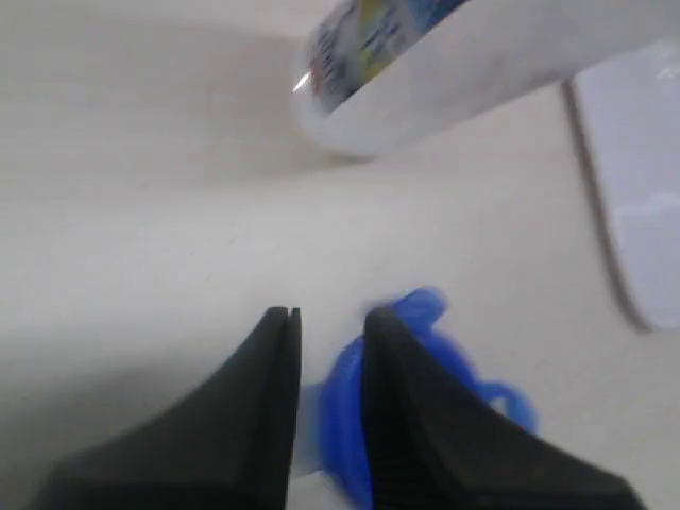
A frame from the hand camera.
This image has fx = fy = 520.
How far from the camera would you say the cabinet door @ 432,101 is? I can't find the cabinet door in this picture.
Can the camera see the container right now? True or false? true
